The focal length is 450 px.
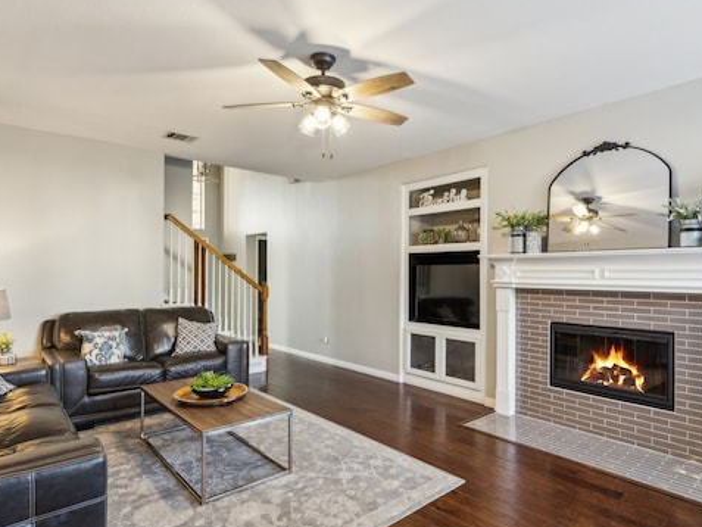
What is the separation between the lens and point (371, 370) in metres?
5.97

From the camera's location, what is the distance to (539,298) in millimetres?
4123

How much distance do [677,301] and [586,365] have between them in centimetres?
93

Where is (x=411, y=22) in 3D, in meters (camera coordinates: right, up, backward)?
(0.35, 1.37, -2.57)

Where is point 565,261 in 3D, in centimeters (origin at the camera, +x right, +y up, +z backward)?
(188, 2, -384)

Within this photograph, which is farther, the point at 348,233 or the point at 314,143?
the point at 348,233

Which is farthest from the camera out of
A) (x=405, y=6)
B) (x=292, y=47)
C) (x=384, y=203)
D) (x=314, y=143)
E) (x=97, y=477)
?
(x=384, y=203)

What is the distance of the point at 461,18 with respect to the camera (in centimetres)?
251

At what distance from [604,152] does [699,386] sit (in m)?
1.96

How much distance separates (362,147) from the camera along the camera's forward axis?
16.5 ft

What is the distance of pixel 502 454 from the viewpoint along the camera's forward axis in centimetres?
335

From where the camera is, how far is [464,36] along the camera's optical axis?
269 cm

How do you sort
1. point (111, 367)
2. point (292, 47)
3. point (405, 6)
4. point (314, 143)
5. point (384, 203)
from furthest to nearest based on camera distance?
point (384, 203) → point (314, 143) → point (111, 367) → point (292, 47) → point (405, 6)

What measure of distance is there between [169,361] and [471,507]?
3.12 metres

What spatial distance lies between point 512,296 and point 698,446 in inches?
70.6

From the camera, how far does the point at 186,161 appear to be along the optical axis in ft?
21.1

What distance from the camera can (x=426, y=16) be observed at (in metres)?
2.51

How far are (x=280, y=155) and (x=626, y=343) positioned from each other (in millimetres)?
4047

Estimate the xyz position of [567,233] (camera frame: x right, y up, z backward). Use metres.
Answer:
(1.93, 0.27, -3.92)

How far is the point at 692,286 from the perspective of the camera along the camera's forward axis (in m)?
3.12

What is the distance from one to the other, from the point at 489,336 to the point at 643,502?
84.3 inches

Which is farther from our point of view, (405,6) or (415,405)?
(415,405)

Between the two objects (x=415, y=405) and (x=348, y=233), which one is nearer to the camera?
(x=415, y=405)
